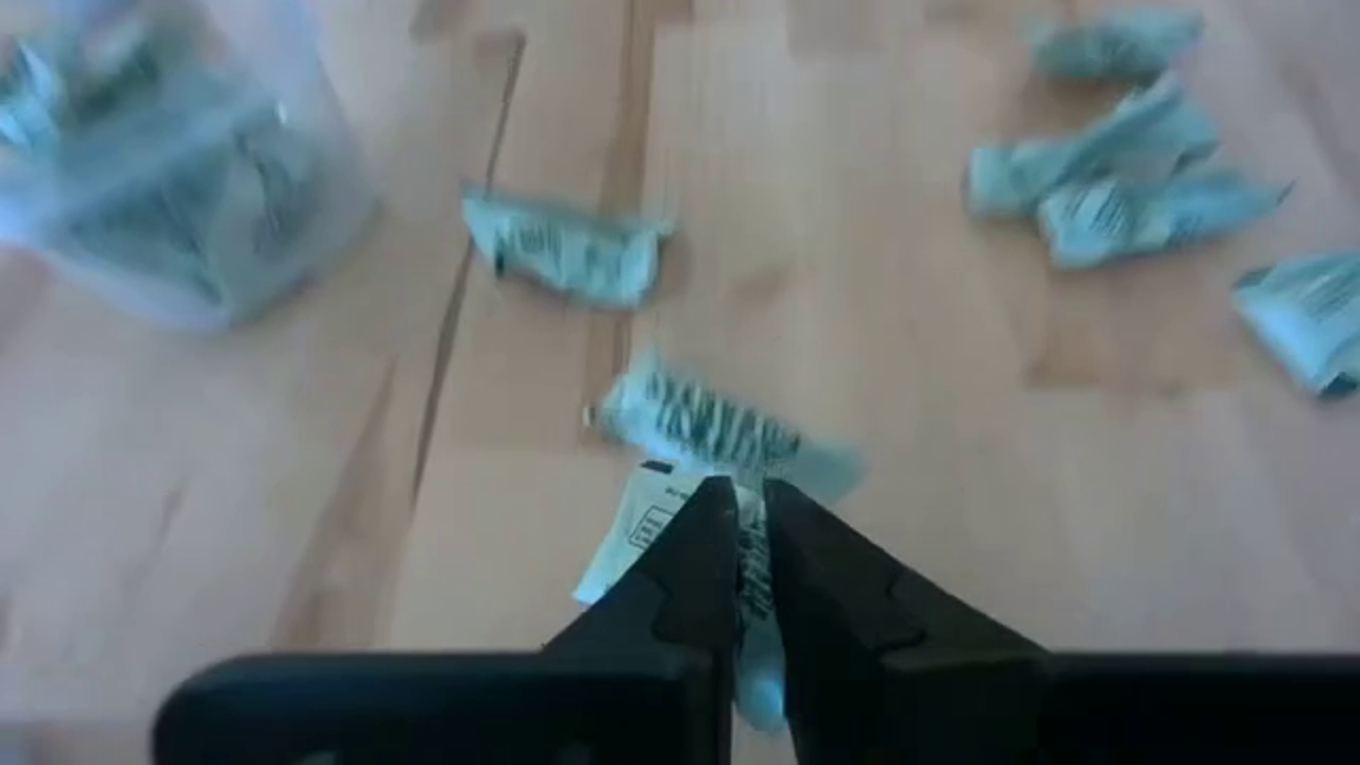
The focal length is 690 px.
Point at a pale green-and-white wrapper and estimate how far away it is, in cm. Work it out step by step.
Pixel: (587, 253)
Opposite edges: (473, 235), (657, 269)
Size in the image = √((657 - 473)² + (269 - 235)²) = 187 px
Real size ≈ 4.7 cm
Distance from the camera = focal length × real size / size in the image = 690 × 4.7 / 187 = 17.3 cm
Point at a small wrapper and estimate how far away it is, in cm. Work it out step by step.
Pixel: (1127, 45)
Opposite edges: (1029, 43), (1195, 43)
Size in the image = 1195 - 1029 = 166 px
Real size ≈ 4.7 cm
Distance from the camera = focal length × real size / size in the image = 690 × 4.7 / 166 = 19.5 cm
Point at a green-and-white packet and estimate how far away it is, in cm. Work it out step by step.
Pixel: (1154, 137)
Opposite edges: (970, 201), (1204, 111)
Size in the image = √((1204 - 970)² + (201 - 111)²) = 251 px
Real size ≈ 5.8 cm
Distance from the camera = focal length × real size / size in the image = 690 × 5.8 / 251 = 15.9 cm
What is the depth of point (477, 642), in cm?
13.0
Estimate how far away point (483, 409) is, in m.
0.156
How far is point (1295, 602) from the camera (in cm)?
12.3
